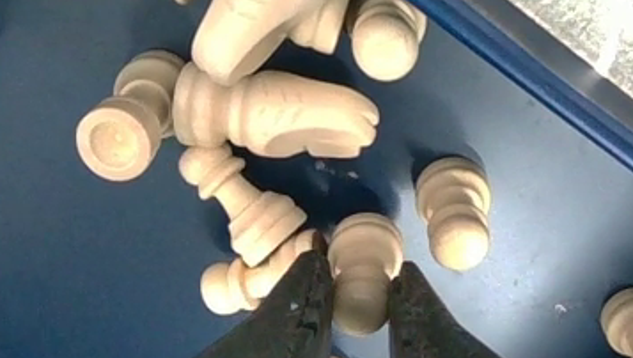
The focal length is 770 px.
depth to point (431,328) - 4.0 inches
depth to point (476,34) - 3.9 inches
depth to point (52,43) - 6.3 inches
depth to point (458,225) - 5.6 inches
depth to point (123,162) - 5.4 inches
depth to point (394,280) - 5.0 inches
